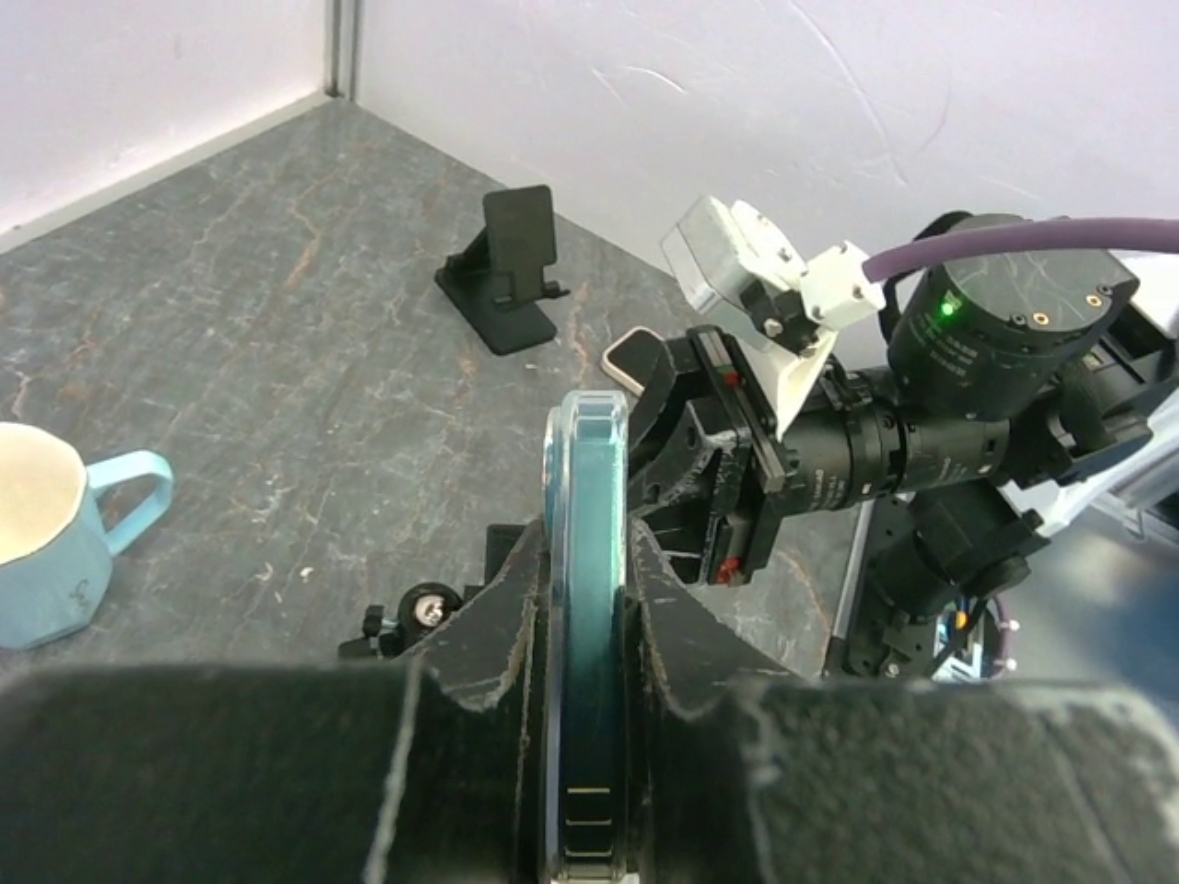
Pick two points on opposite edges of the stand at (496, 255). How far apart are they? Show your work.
True size ~ 13.7 cm
Opposite edges: (486, 195), (513, 351)
Apparent size = sqrt((513 - 486)**2 + (351 - 195)**2) = 158 px
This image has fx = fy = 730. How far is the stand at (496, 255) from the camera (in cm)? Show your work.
Depth = focal length * true size / apparent size = 730 * 13.7 / 158 = 63.3 cm
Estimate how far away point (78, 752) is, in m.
0.032
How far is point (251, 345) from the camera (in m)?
0.567
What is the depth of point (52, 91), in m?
0.559
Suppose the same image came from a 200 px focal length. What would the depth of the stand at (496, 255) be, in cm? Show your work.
Depth = focal length * true size / apparent size = 200 * 13.7 / 158 = 17.3 cm
